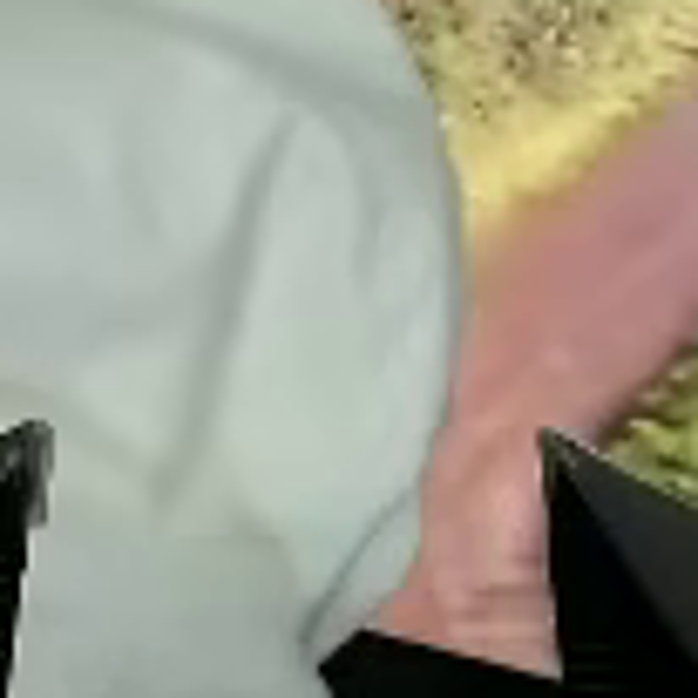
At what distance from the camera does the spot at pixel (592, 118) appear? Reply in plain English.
In this image, the depth of the spot at pixel (592, 118) is roughly 12.9 in.
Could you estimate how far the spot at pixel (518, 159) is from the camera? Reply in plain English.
Along the camera's viewing axis, the spot at pixel (518, 159) is 13.0 in out.
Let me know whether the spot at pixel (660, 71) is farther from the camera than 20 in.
nope
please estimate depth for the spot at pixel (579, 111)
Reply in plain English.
The distance between the lens and the spot at pixel (579, 111) is 12.9 in.
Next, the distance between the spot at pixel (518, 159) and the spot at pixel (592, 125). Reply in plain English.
The segment joining the spot at pixel (518, 159) and the spot at pixel (592, 125) has a length of 0.7 in.
